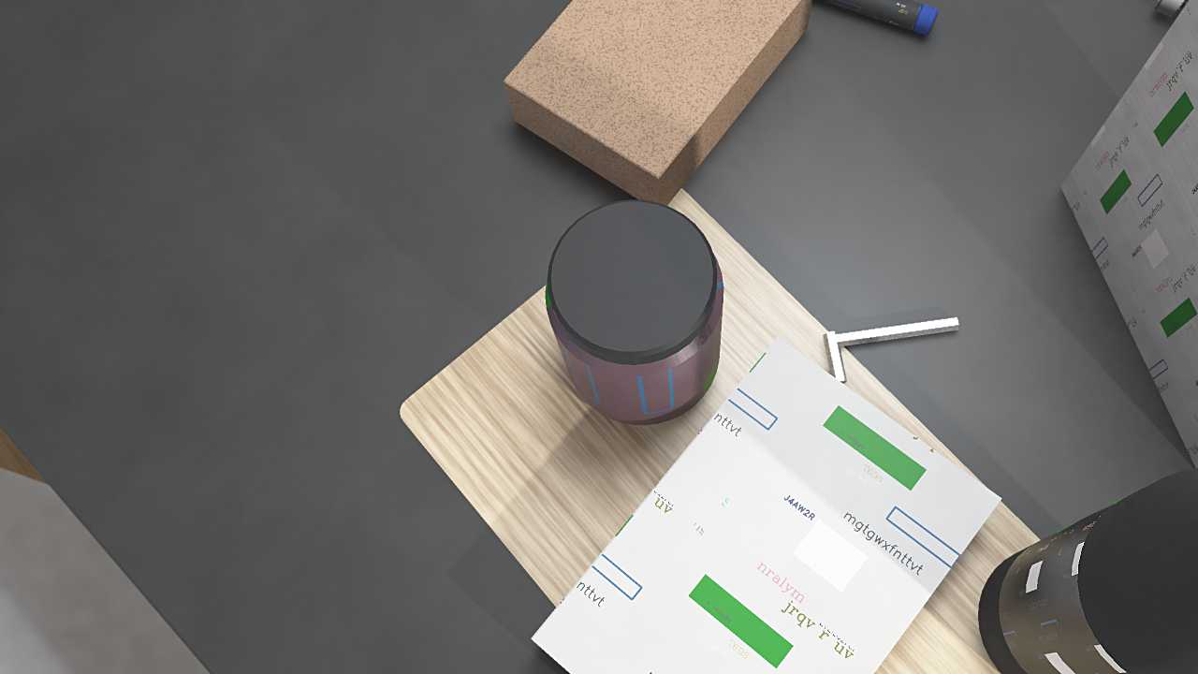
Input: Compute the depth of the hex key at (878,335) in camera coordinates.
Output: Approximately 58.6 centimeters.
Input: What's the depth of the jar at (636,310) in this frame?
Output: Approximately 48.7 centimeters.
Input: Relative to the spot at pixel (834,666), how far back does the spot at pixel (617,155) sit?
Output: Approximately 9.0 centimeters.
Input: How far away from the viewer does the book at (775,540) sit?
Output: Approximately 52.8 centimeters.
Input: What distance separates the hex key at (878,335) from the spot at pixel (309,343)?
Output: Approximately 31.7 centimeters.
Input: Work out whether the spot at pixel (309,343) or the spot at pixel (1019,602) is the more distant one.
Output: The spot at pixel (309,343).
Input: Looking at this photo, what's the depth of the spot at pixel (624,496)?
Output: Approximately 57.5 centimeters.
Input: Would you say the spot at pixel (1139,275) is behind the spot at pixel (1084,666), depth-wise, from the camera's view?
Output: Yes.
